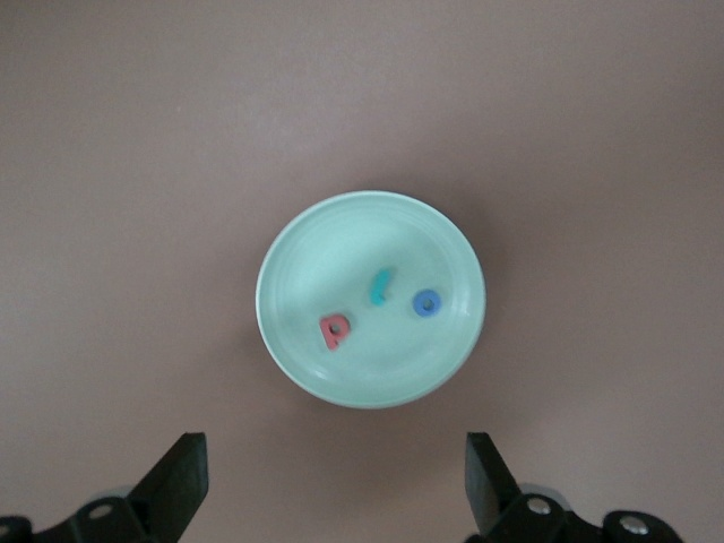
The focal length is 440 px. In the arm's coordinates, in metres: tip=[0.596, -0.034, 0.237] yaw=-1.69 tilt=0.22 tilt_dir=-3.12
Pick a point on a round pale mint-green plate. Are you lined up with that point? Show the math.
Round pale mint-green plate: pixel (322, 265)
Where the gripper would land: (344, 266)
Offset right in the image ≈ -0.018 m
Offset up in the image ≈ 0.002 m
Image right, in the arm's axes = (cos(yaw), sin(yaw)) = (cos(-1.69), sin(-1.69)) = (-0.119, -0.993)
Image up, in the arm's axes = (-sin(yaw), cos(yaw)) = (0.993, -0.119)
Move = offset right × image right + offset up × image up = -0.018 × (-0.119, -0.993) + 0.002 × (0.993, -0.119) = (0.004, 0.018) m
Goal = tip + move = (0.596, -0.034) + (0.004, 0.018) = (0.600, -0.016) m
Distance to move = √(0.004² + 0.018²) = 0.018 m
Lined up (within 0.02 m)? 0.018 < 0.02, so yes
